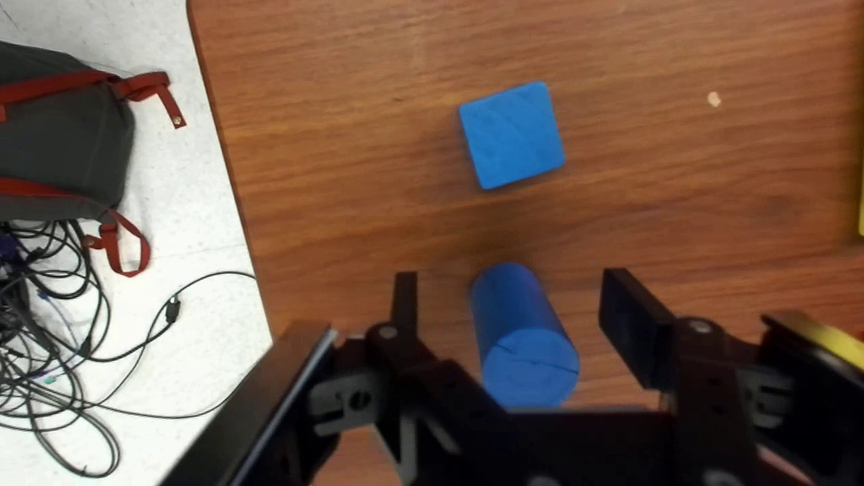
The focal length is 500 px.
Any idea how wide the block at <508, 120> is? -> 28 mm
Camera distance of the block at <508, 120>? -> 151 mm
